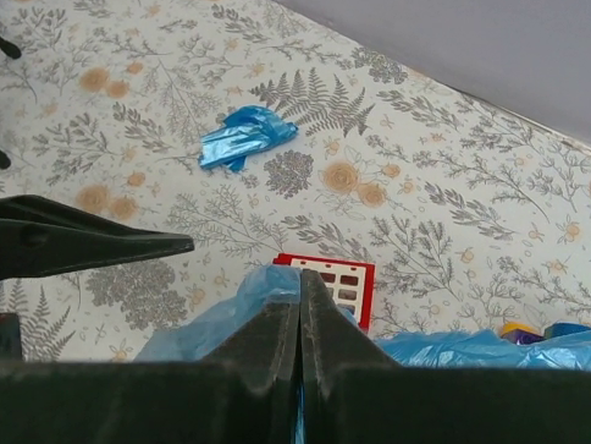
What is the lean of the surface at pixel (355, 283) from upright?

89°

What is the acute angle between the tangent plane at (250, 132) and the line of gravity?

57°

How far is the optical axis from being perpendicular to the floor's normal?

65°

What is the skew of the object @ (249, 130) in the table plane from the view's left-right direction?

26°

